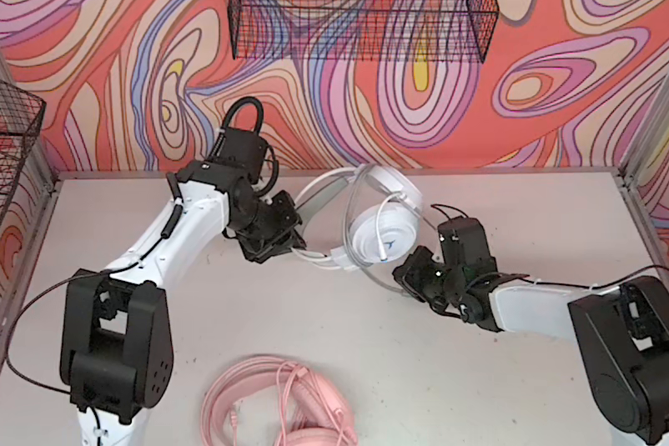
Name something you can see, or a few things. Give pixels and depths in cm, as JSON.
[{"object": "pink headphones", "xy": [317, 443], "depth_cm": 79.4}]
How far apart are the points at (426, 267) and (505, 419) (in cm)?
25.4
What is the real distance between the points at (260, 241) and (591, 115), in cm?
75.0
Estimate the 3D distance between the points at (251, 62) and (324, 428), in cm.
64.8
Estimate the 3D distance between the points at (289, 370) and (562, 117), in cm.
74.0
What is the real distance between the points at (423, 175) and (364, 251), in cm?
48.0
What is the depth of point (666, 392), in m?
0.539
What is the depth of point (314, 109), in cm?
118.0
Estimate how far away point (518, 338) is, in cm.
100.0
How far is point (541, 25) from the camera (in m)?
1.052
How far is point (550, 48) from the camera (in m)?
1.088
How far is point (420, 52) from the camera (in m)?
1.090
